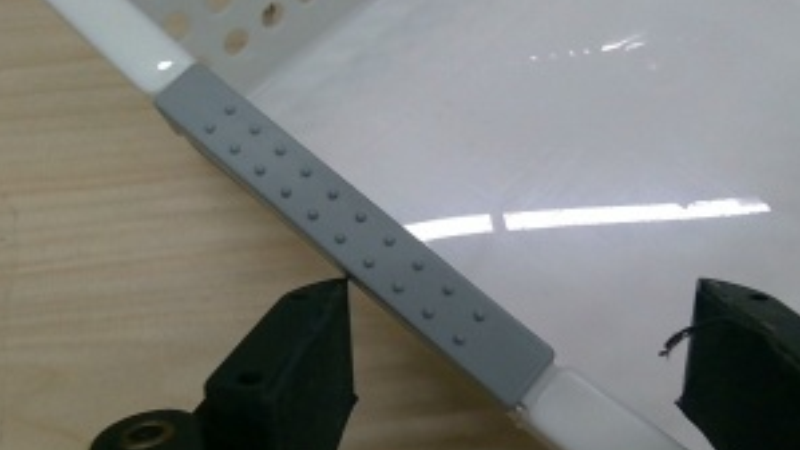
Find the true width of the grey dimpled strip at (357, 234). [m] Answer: around 0.011 meters
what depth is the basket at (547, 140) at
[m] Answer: around 0.196 meters
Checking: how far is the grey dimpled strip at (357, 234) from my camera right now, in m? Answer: around 0.094 meters
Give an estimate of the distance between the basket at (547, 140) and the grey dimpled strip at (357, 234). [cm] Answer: around 11.8 centimeters
